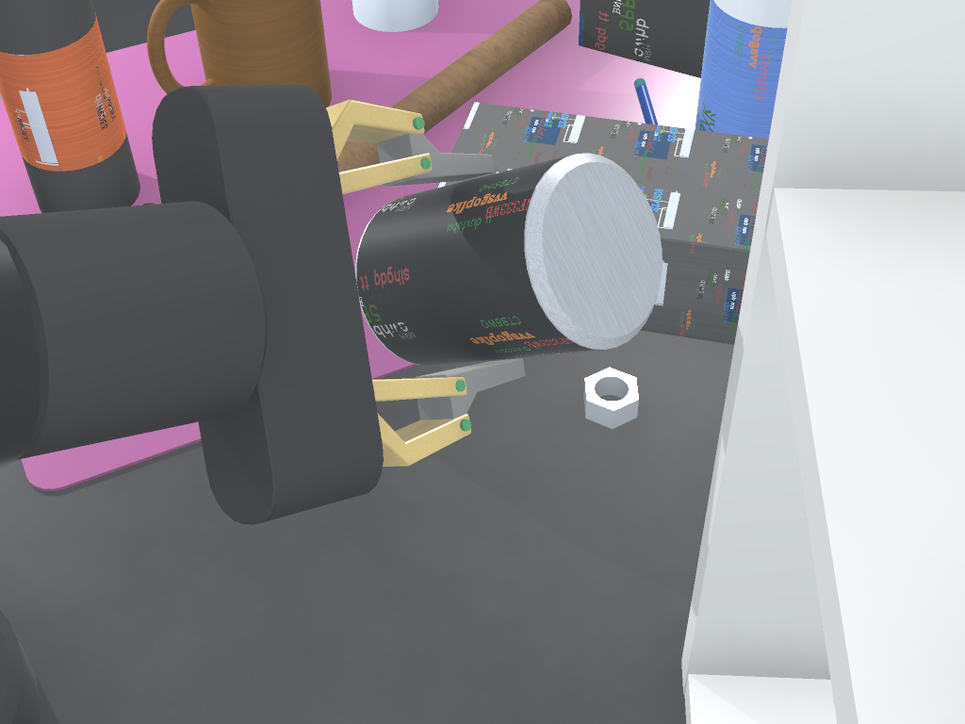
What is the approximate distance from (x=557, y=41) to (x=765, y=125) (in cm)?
20.0

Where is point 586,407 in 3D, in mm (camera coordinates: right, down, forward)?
(51, 23, 644)

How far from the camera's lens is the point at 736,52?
71.7cm

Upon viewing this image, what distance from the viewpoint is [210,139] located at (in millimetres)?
421

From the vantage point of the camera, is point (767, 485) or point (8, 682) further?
point (8, 682)

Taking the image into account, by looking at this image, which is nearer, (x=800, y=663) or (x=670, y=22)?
(x=800, y=663)

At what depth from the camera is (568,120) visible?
71.2cm

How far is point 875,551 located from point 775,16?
48.4cm

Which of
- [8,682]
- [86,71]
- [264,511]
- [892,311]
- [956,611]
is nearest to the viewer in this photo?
[956,611]

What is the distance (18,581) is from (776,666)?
334 mm

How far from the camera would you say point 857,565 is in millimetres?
266

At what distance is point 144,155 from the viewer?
0.806 m

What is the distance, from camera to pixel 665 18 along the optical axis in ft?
2.736

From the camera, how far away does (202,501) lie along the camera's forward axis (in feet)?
2.027

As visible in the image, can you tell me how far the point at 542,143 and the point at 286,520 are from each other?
0.244m

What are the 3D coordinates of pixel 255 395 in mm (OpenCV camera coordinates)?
(-74, 11, 424)

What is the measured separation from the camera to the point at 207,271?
397mm

